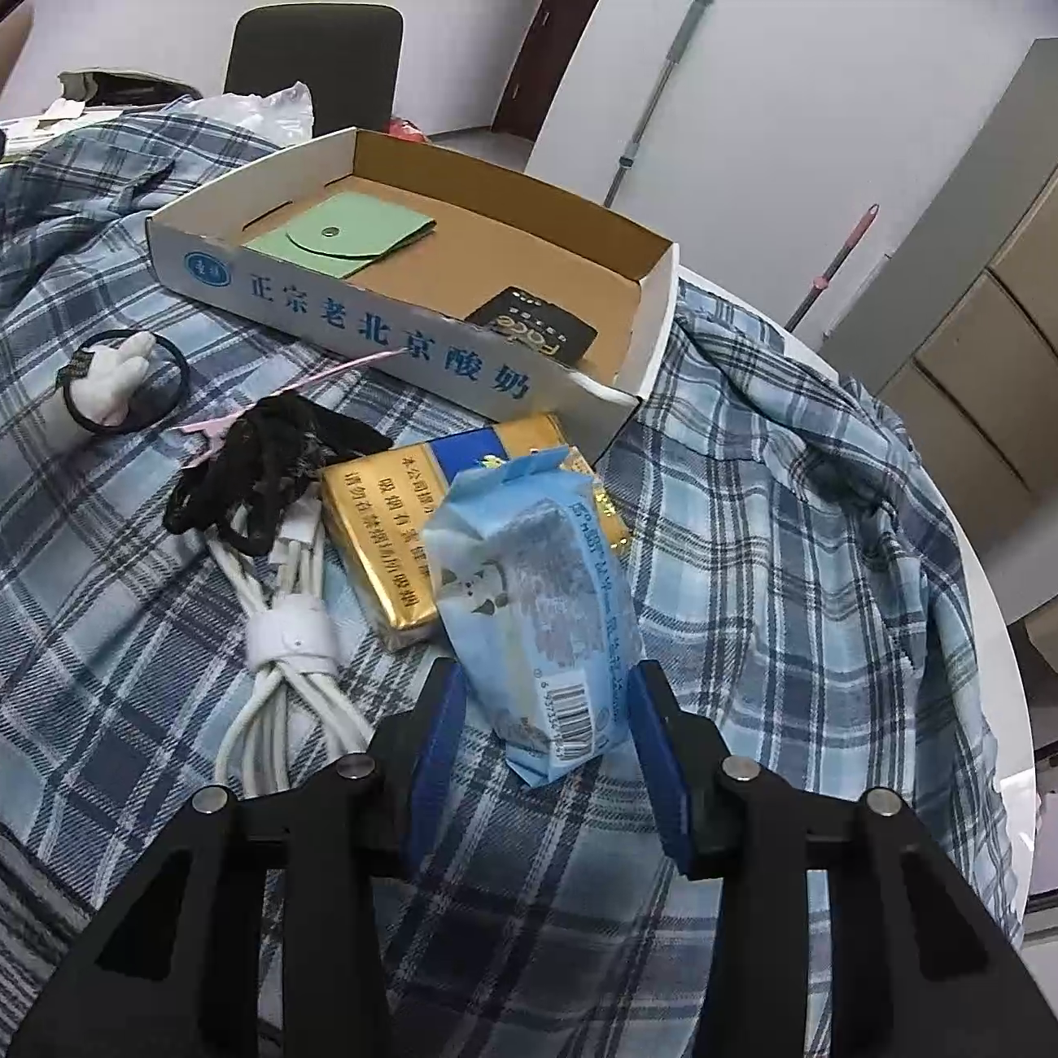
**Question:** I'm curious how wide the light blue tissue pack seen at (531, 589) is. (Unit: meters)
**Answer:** About 0.044 meters across.

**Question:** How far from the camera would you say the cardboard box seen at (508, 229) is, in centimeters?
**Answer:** Maybe 27.9 centimeters.

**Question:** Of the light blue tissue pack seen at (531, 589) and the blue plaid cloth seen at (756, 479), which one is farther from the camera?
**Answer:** My answer is the blue plaid cloth.

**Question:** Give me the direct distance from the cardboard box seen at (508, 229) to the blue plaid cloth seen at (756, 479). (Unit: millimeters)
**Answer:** Straight line: 221 millimeters.

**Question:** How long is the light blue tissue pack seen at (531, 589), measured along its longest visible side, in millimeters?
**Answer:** Around 72 millimeters long.

